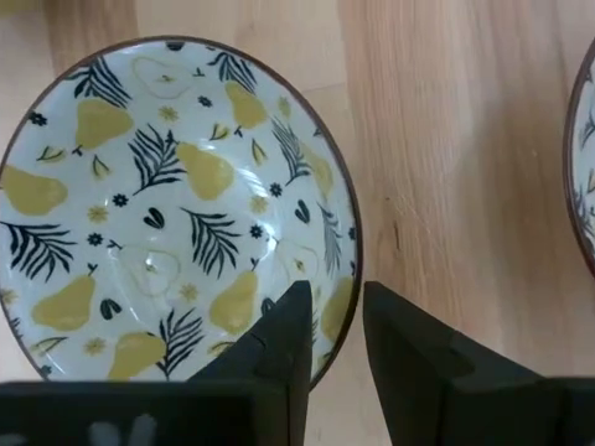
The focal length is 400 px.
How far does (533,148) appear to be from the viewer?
0.146m

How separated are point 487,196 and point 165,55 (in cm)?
12.1

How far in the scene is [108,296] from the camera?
0.148 meters

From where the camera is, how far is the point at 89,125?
13.2cm

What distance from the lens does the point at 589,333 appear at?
0.471ft

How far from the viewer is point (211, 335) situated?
15.2 centimetres

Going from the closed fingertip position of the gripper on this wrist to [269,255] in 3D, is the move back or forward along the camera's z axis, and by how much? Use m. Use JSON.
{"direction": "forward", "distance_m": 0.041}

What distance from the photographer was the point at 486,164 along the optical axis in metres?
0.149

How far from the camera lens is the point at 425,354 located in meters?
0.066

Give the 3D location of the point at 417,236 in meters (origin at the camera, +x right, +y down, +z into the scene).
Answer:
(0.046, 0.005, 0.155)

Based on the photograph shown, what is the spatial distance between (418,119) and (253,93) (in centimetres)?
6.8

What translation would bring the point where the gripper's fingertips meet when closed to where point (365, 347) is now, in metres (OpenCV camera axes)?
(0.016, 0.031, 0.051)

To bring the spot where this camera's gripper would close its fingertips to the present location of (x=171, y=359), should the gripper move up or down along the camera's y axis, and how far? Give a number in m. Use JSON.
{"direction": "down", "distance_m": 0.031}

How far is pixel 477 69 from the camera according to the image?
14.9 centimetres

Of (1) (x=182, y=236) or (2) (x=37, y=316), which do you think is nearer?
(2) (x=37, y=316)

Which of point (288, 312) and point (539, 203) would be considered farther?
point (539, 203)

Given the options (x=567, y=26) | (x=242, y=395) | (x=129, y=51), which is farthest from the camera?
(x=567, y=26)

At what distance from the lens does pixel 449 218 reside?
153 mm

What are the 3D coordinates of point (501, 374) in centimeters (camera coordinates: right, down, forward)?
(3.0, 2.2, 5.9)

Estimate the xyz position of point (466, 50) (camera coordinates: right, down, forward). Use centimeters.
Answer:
(6.3, -6.5, 15.0)

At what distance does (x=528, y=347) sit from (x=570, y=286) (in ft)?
0.088

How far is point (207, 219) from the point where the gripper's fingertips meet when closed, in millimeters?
67

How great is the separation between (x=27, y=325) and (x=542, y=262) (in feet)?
0.588

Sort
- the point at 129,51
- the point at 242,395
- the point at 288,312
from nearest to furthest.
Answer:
the point at 242,395
the point at 288,312
the point at 129,51

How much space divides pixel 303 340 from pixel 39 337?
0.337 ft

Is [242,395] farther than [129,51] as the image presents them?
No

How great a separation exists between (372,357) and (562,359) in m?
0.096
